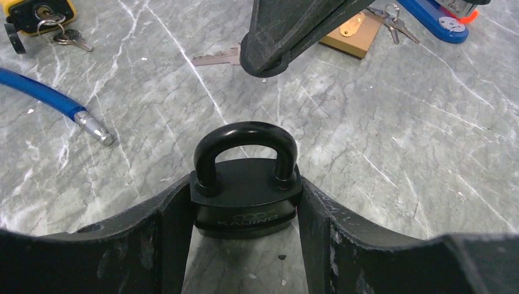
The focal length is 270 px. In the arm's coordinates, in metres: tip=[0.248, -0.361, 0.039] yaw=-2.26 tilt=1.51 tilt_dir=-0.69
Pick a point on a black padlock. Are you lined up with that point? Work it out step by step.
Black padlock: pixel (245, 190)
Spot straight below the gripper: (248, 179)
Offset right in the picture ≈ -0.002 m
Offset up in the picture ≈ -0.018 m
Picture right, in the arm's axes = (cos(yaw), sin(yaw)) = (cos(-2.26), sin(-2.26)) = (-0.636, -0.772)
Picture up, in the arm's axes = (-sin(yaw), cos(yaw)) = (0.772, -0.636)
Move = offset right · picture right + offset up · picture up = -0.002 · (-0.636, -0.772) + (-0.018) · (0.772, -0.636) = (-0.013, 0.013) m
New position = tip + move = (0.248, -0.361) + (-0.013, 0.013) = (0.235, -0.348) m
Length of the move = √((-0.013)² + 0.013²) = 0.018 m
Lined up (within 0.02 m)? 0.018 < 0.02, so yes
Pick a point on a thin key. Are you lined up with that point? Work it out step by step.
Thin key: pixel (399, 24)
Spot straight below the gripper: (248, 179)
Offset right in the picture ≈ 0.161 m
Offset up in the picture ≈ 0.212 m
Picture right, in the arm's axes = (cos(yaw), sin(yaw)) = (cos(-2.26), sin(-2.26)) = (-0.636, -0.772)
Picture up, in the arm's axes = (-sin(yaw), cos(yaw)) = (0.772, -0.636)
Move = offset right · picture right + offset up · picture up = 0.161 · (-0.636, -0.772) + 0.212 · (0.772, -0.636) = (0.061, -0.259) m
New position = tip + move = (0.248, -0.361) + (0.061, -0.259) = (0.309, -0.620) m
Length of the move = √(0.061² + (-0.259)²) = 0.266 m
Lined up (within 0.02 m)? 0.266 ≥ 0.02, so no
